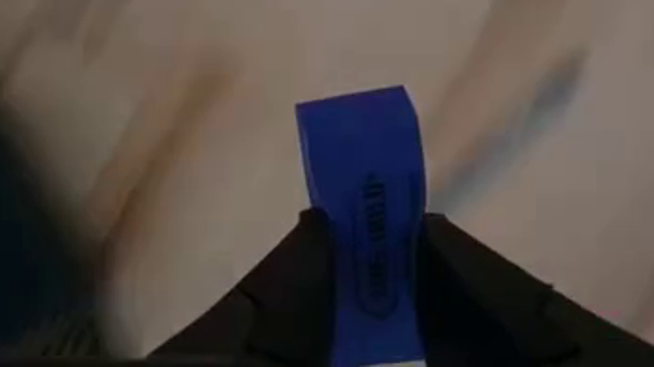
Looking through the camera, the short blue crayon at (364, 223) is about 104 millimetres away.
Looking through the camera, pixel (511, 149) is about 243 millimetres away.
The depth of pixel (374, 221) is 104 millimetres.
The z-distance from the camera to pixel (164, 302) is 238 millimetres.
The z-distance from the camera to pixel (179, 57) is 215 millimetres.
The photo places pixel (230, 42) at a depth of 216 millimetres.
